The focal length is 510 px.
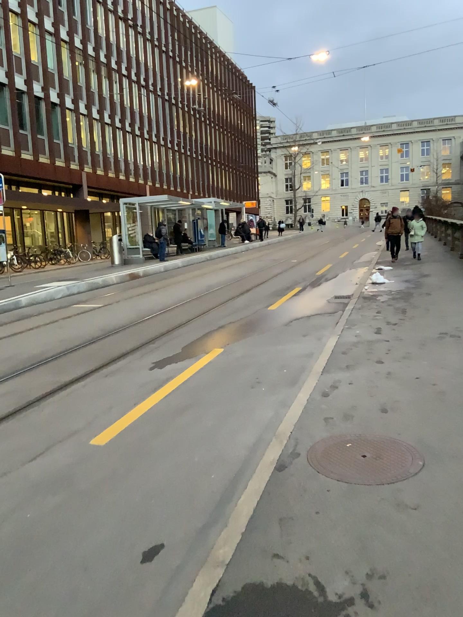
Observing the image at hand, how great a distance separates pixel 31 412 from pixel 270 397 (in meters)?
2.25

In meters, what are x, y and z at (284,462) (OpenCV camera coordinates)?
(0.36, 1.07, 3.40)

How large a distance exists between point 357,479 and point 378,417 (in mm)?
1004

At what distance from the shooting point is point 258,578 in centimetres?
231

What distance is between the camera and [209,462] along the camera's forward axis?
365cm

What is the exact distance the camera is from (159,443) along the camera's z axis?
4.05 m

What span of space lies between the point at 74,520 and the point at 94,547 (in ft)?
1.06

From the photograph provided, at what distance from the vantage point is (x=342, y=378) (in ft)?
16.3

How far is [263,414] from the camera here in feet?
14.6

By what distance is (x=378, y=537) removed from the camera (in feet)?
8.25

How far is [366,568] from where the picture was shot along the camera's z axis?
7.57 ft

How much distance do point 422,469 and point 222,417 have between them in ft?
6.06

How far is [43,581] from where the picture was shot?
2.51 m

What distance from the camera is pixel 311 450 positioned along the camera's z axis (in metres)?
3.53

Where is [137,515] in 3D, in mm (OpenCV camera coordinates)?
(-550, 1267, 3039)

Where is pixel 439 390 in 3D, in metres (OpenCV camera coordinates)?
(1.78, 0.76, 4.38)
